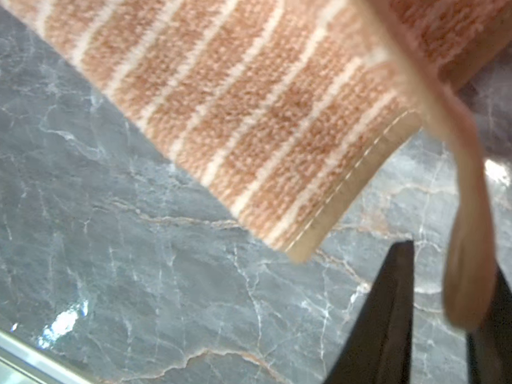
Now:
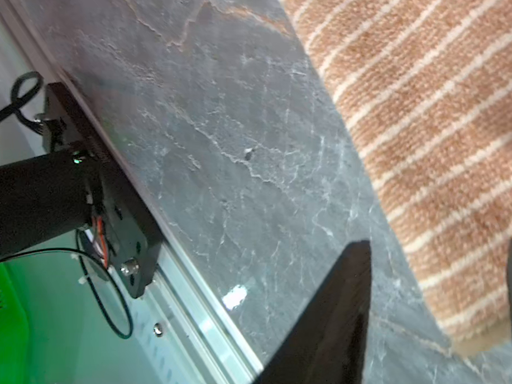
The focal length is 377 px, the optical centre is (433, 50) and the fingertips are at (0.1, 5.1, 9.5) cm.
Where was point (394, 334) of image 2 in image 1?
[180, 230]
